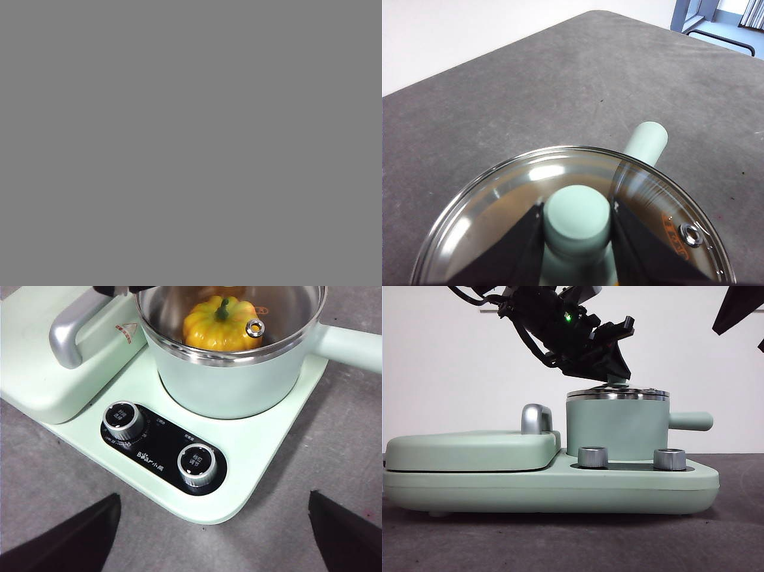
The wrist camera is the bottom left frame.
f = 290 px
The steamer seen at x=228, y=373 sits 5.0in from the gripper's fingertips.
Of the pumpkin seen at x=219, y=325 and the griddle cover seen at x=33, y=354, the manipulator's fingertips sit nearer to the pumpkin.
